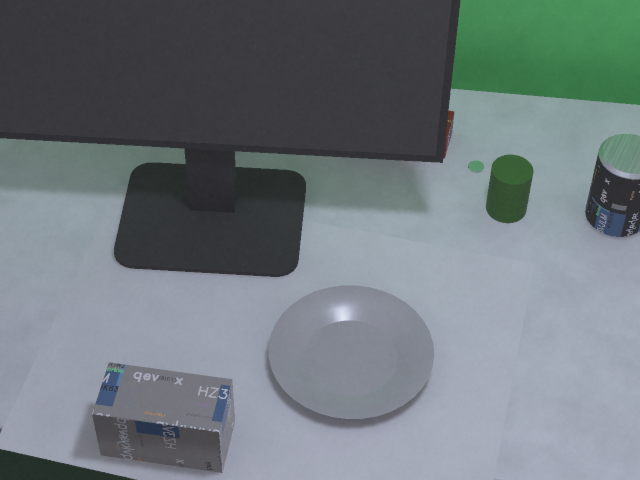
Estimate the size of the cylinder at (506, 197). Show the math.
Real span ≈ 8.3 cm
Edges: (503, 222), (514, 155)
Span in pixels = √((514 - 503)² + (222 - 155)²) = 68 px
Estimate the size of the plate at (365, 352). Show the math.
Real span ≈ 18.2 cm
Edges: (269, 352), (433, 352)
Span in pixels = 433 - 269 = 164 px
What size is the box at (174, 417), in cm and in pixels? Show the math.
Real span ≈ 14.8 cm
Edges: (94, 407), (233, 426)
Span in pixels = √((233 - 94)² + (426 - 407)²) = 140 px
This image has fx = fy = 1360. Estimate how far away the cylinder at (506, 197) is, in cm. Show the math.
Depth = focal length × real span / span in pixels = 1360 × 8.3 / 68 = 166.0 cm
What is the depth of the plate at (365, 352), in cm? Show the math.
Depth = focal length × real span / span in pixels = 1360 × 18.2 / 164 = 150.9 cm
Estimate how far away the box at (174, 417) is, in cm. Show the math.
Depth = focal length × real span / span in pixels = 1360 × 14.8 / 140 = 143.8 cm
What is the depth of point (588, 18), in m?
1.789
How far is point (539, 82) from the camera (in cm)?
188.1
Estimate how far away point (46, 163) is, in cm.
171.9
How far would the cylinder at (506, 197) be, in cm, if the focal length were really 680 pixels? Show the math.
Depth = focal length × real span / span in pixels = 680 × 8.3 / 68 = 83.0 cm
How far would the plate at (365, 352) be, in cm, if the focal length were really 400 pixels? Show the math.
Depth = focal length × real span / span in pixels = 400 × 18.2 / 164 = 44.4 cm
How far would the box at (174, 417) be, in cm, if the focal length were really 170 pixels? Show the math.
Depth = focal length × real span / span in pixels = 170 × 14.8 / 140 = 18.0 cm
